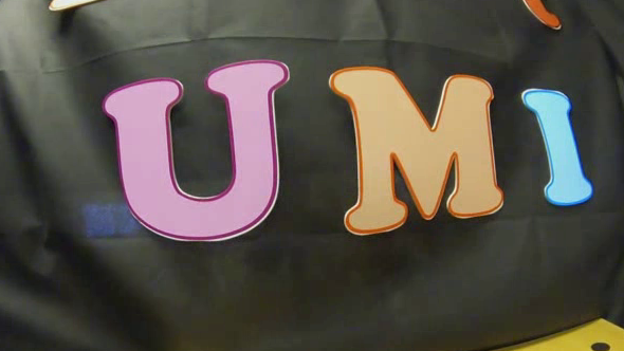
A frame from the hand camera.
<question>How far does point column 338, row 137 lie from the point of view of this shot? Round it. Write numbers in words.</question>
<answer>Forty-six centimetres</answer>
<question>Estimate how far from the lens point column 360, row 301 is. Round it. Write numbers in words.</question>
<answer>Forty-seven centimetres</answer>
<question>how far is point column 443, row 61 from point column 197, row 14 in real life
Round it. Write numbers in words.</question>
<answer>Thirty-nine centimetres</answer>
<question>State how much farther from the camera point column 443, row 61 is than point column 29, row 155. Round it. Write numbers in words.</question>
<answer>Twelve centimetres</answer>
